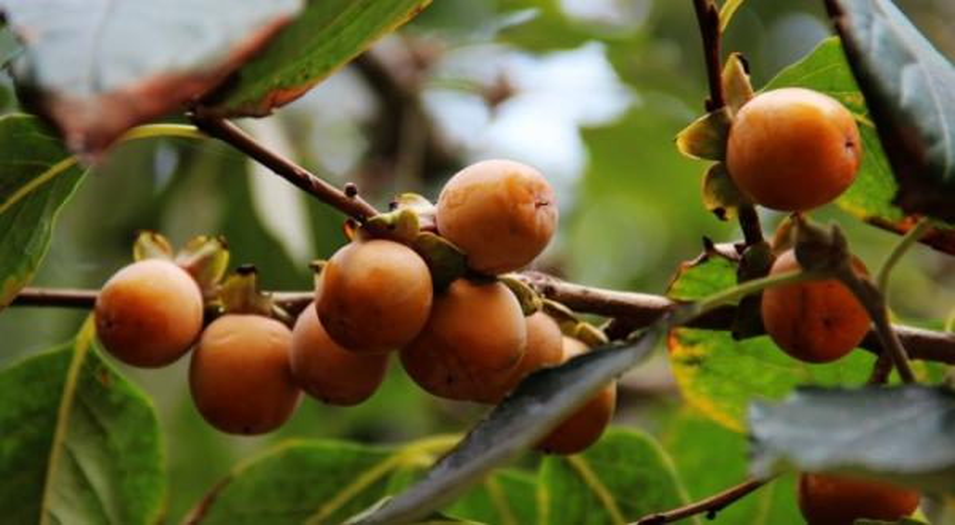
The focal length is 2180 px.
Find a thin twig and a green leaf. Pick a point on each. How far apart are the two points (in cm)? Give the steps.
Thin twig: at (284, 166), depth ≈ 39.5 cm
Green leaf: at (740, 361), depth ≈ 49.8 cm
Gap across the image ≈ 10.4 cm
Depth gap = 49.8 - 39.5 = 10.3 cm
Distance = sqrt(gap across the image^2 + depth gap^2) = sqrt(10.4^2 + 10.3^2) = 14.6 cm
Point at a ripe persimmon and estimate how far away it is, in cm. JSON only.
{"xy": [793, 148], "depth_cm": 38.4}
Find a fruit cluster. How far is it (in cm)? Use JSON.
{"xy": [363, 314], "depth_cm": 39.0}
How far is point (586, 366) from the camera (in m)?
0.376
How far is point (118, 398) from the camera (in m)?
0.503
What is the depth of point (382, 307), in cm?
38.8
